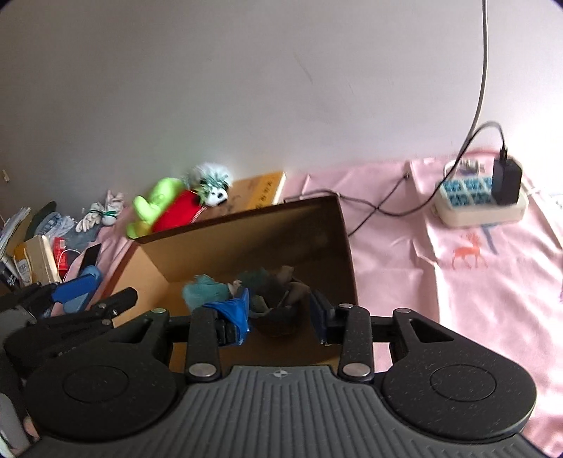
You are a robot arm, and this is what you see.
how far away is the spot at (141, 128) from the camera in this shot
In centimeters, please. around 59.9 cm
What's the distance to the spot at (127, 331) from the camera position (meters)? around 0.071 m
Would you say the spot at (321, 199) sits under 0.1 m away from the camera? no
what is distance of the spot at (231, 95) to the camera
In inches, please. around 20.3 in
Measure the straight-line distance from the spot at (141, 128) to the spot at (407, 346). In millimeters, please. around 742 mm
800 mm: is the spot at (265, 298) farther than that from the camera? no
